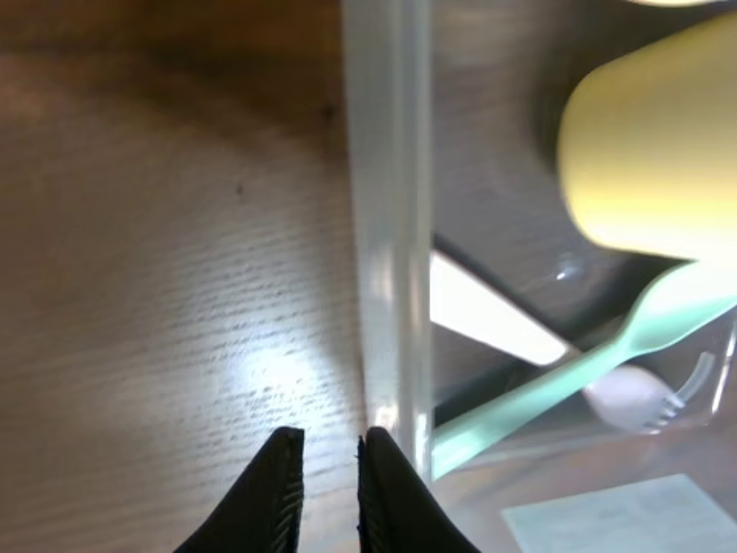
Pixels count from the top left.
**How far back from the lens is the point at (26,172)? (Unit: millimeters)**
About 139 mm.

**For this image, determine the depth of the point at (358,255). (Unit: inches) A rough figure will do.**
It's about 7 in away.

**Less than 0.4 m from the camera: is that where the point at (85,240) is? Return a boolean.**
True

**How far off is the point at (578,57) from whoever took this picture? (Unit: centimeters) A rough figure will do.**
About 17 cm from the camera.

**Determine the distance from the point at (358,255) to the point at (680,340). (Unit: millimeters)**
They're about 152 mm apart.

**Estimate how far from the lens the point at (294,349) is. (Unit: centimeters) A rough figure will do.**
Depth: 18 cm.

